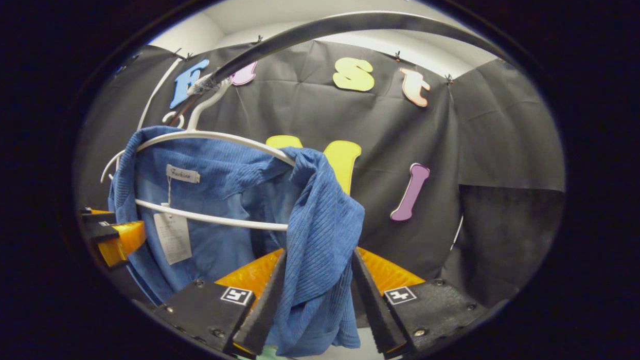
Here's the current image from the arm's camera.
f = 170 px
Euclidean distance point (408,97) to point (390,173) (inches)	17.7
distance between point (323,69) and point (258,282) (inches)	32.8
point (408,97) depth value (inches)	24.4
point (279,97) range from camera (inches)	23.1
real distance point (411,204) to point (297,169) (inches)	26.5
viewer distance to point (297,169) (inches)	5.4
